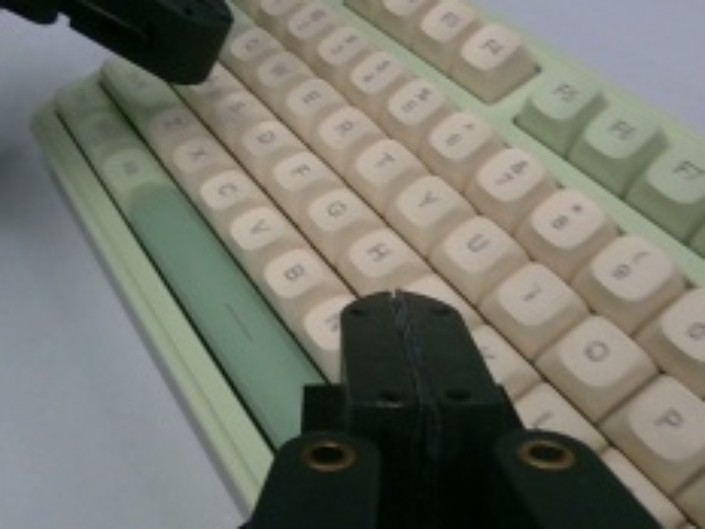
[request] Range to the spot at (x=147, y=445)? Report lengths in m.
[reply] ~0.173 metres.
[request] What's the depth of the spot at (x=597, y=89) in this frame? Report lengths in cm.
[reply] ~17.0 centimetres.
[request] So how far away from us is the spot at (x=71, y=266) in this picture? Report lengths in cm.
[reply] ~21.8 centimetres.
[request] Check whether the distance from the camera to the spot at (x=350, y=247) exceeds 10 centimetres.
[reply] Yes.
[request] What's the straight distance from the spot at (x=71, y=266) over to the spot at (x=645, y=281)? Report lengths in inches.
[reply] ~6.8 inches.
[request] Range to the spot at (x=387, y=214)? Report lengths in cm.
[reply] ~17.4 centimetres.
